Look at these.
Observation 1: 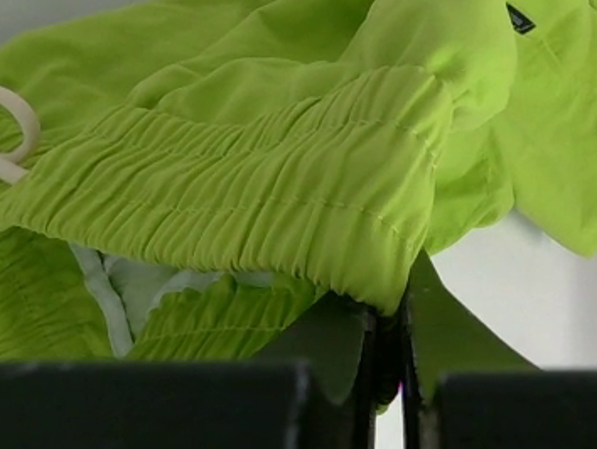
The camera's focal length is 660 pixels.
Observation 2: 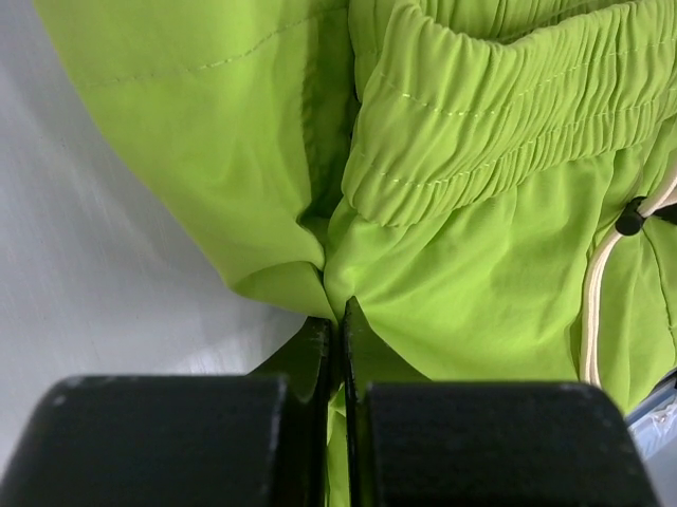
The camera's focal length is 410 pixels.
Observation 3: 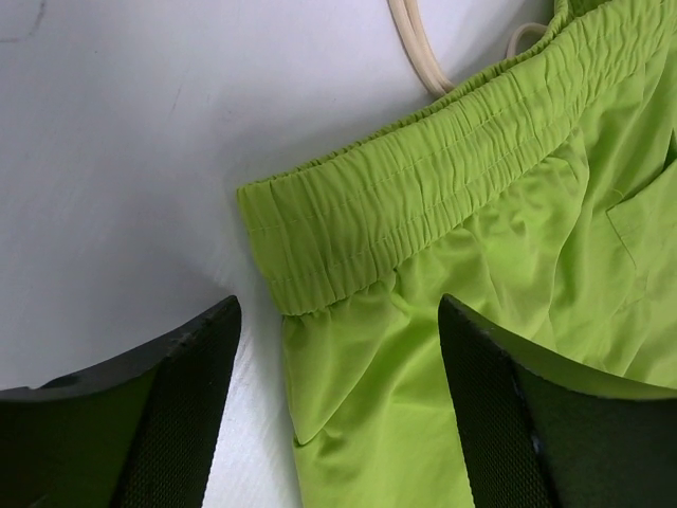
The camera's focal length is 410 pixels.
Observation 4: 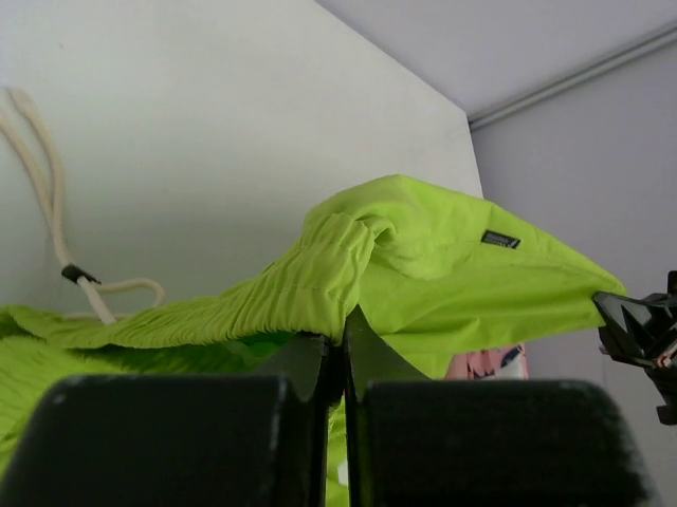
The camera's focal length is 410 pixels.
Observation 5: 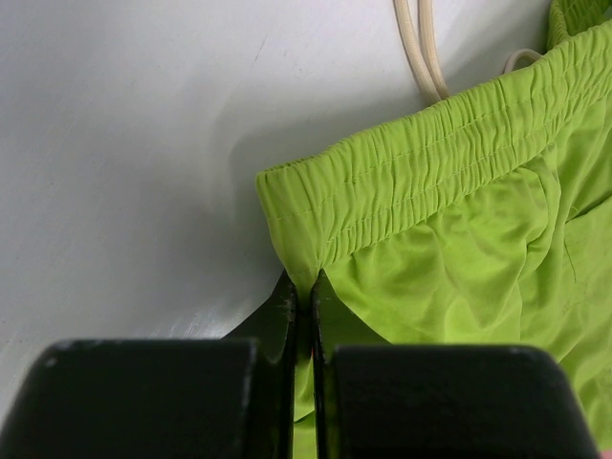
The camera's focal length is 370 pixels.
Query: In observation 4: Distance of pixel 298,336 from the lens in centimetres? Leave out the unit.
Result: 10.7
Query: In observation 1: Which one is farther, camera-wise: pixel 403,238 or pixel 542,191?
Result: pixel 542,191
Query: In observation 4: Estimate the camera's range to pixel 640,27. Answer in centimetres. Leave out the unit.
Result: 74.6
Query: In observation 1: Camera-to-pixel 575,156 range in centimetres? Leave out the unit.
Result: 46.4
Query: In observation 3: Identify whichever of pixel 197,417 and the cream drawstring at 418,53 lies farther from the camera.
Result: cream drawstring at 418,53
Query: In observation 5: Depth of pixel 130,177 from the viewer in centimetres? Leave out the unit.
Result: 11.2
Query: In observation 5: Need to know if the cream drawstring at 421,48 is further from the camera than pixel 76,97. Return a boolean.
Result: true
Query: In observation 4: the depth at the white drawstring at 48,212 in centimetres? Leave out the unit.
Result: 27.0
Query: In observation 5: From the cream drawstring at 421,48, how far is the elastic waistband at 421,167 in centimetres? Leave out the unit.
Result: 5.8
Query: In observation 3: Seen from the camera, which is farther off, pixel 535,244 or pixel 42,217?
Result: pixel 535,244
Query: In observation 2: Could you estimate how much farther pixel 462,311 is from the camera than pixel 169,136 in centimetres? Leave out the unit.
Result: 6.6
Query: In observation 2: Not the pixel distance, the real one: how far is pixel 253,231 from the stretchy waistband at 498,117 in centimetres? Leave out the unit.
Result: 7.8
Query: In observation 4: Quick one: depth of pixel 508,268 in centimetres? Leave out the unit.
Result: 34.4
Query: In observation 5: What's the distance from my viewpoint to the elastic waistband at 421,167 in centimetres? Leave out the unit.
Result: 16.1
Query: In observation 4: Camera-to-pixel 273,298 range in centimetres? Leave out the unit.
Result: 12.2
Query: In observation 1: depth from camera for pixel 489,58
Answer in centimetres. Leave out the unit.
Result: 16.9
